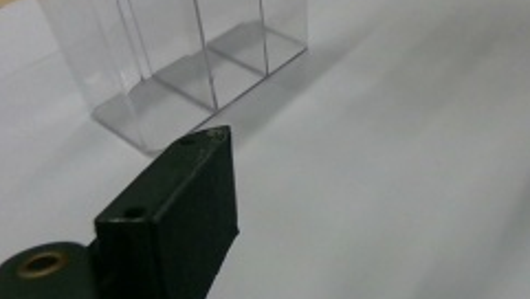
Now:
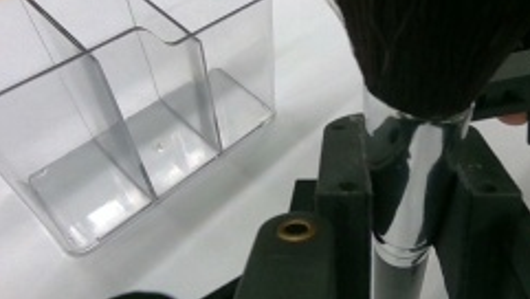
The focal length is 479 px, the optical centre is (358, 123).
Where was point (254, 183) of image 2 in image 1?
[300, 96]
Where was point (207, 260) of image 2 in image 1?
[272, 150]
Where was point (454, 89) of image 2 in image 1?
moved
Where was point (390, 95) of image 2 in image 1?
moved
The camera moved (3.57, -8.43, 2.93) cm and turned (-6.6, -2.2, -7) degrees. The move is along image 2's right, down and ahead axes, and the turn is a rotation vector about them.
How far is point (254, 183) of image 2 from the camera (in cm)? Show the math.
Same point in image 1: (300, 96)
Lens distortion: small
With the camera's turn undone = (300, 96) rotated by (6.6, 2.2, 7) degrees = (325, 35)
Disparity in y = 35 − 183 = -148 px
Pixels from centre = 35 − 123 = -88 px
Depth = (focal length × move down − pixels from centre × move ahead) / disparity = (479 × (-8.43) − (-88) × 2.93) / (-148) = (-4037.97 − (-257.84)) / (-148) = -3780.13 / (-148) = 25.5 cm
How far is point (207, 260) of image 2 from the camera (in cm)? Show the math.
Same point in image 1: (272, 150)
Lens distortion: small
With the camera's turn undone = (272, 150) rotated by (6.6, 2.2, 7) degrees = (291, 85)
Disparity in y = 85 − 260 = -175 px
Pixels from centre = 85 − 123 = -38 px
Depth = (focal length × move down − pixels from centre × move ahead) / disparity = (479 × (-8.43) − (-38) × 2.93) / (-175) = (-4037.97 − (-111.34)) / (-175) = -3926.63 / (-175) = 22.4 cm
